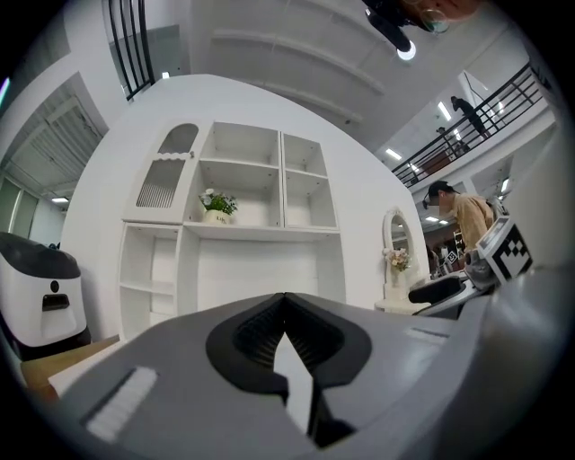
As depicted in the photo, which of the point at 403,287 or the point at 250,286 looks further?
the point at 403,287

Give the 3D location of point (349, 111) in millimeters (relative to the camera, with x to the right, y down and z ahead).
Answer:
(2134, -3925, 3476)

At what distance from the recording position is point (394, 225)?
123.2cm

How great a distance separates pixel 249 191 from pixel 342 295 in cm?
77.3

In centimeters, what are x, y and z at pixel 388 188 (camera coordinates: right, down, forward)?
(129.5, -50.5, 143.1)

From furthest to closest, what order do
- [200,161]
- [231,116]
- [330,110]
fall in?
[330,110] > [231,116] > [200,161]

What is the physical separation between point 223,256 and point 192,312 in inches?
12.35

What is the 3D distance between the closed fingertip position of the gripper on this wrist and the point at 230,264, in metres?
0.658

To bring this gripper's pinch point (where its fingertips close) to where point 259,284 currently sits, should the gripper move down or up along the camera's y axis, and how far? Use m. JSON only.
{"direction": "down", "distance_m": 0.250}

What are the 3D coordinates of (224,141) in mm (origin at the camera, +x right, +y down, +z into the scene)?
(-399, -566, 751)

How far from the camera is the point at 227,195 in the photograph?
30.08 inches

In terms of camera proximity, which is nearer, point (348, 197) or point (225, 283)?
point (225, 283)

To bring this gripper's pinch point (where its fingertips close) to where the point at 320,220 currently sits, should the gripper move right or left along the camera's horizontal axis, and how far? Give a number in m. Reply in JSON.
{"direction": "right", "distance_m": 0.198}

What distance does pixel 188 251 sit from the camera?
0.494m

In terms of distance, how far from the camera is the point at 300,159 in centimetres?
95.7

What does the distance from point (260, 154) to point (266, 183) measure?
318 mm

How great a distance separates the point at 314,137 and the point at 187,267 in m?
1.475

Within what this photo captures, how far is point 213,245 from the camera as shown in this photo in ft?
2.220

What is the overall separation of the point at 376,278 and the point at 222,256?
45.59 inches

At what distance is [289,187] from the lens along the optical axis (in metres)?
0.799

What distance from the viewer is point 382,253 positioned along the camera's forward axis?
1052 millimetres

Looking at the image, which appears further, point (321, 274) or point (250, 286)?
point (321, 274)

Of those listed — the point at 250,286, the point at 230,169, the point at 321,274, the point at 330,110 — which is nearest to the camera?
the point at 230,169

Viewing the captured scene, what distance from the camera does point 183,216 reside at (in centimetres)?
43.9

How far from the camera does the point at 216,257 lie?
0.666m

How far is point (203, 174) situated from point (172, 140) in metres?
0.252

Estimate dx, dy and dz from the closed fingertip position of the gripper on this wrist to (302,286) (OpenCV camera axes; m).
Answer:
(0.091, 0.290, 0.653)
